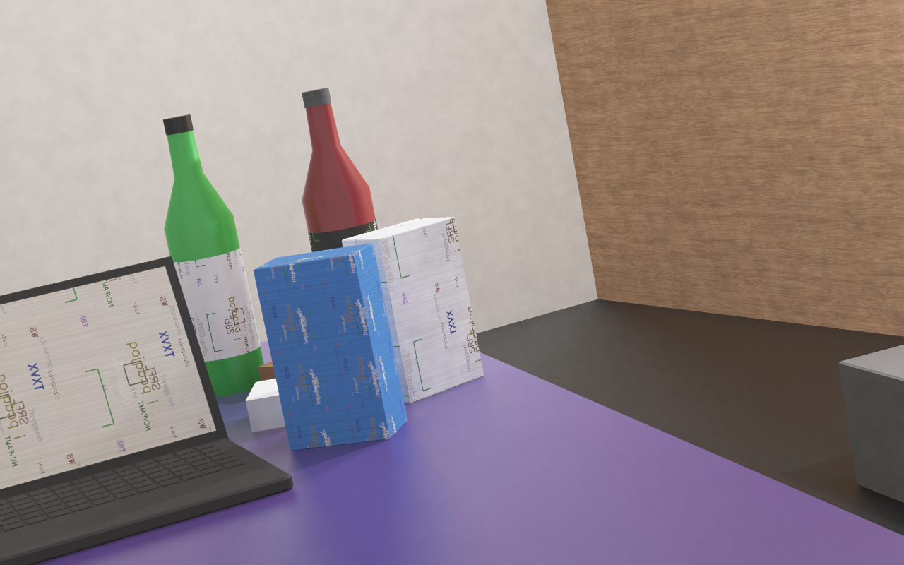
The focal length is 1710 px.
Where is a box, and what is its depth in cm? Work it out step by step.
Location: (426, 304)
Edges: (396, 225), (443, 390)
Size in pixels = √((443 - 396)² + (390 - 225)²) = 172 px
Real size ≈ 16.7 cm
Depth = focal length × real size / size in pixels = 1710 × 16.7 / 172 = 166.0 cm
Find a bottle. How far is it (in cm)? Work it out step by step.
Location: (210, 268)
Edges: (176, 116), (234, 393)
Size in pixels = √((234 - 176)² + (393 - 116)²) = 283 px
Real size ≈ 30.2 cm
Depth = focal length × real size / size in pixels = 1710 × 30.2 / 283 = 182.5 cm
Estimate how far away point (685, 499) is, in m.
1.177
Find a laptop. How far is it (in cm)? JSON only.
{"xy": [110, 417], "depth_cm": 155.4}
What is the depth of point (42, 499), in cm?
147.1
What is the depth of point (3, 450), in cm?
151.7
